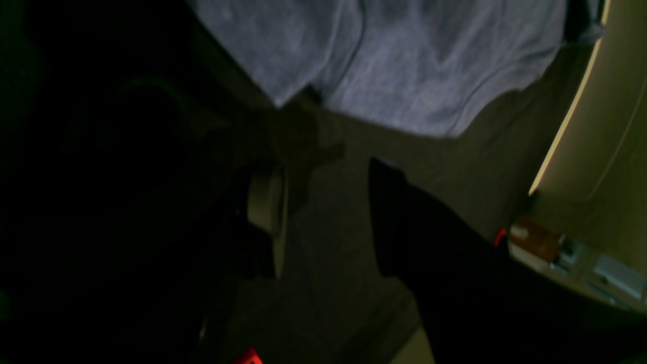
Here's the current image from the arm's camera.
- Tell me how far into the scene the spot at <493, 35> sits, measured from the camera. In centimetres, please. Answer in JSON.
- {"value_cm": 21}
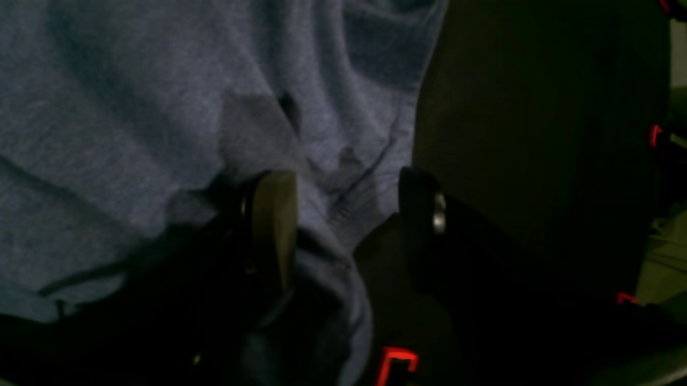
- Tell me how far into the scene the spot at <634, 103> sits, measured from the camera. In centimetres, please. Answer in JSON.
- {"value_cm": 35}
